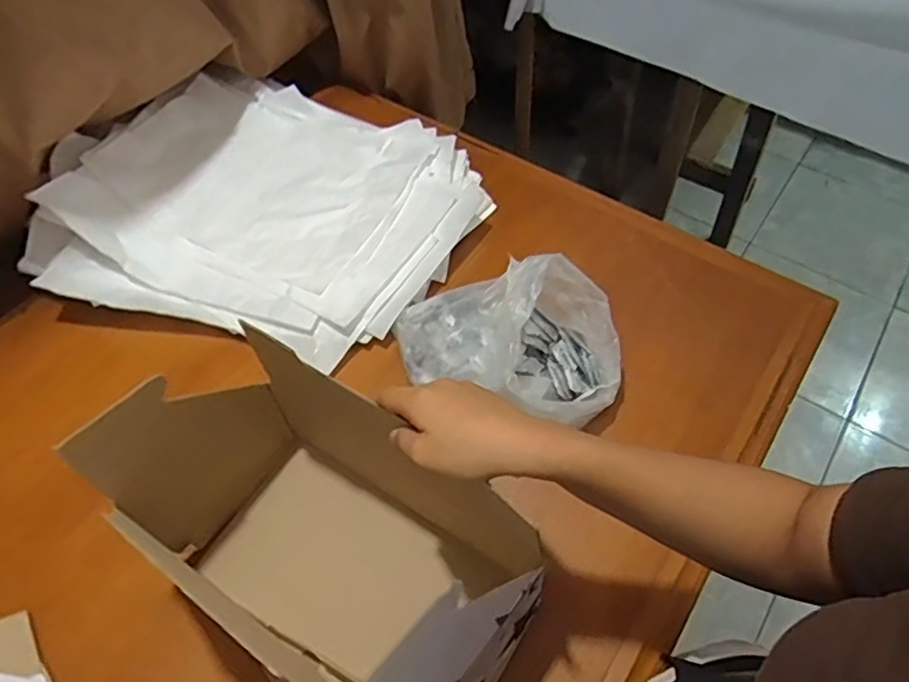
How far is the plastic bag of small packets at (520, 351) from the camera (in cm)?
63.9
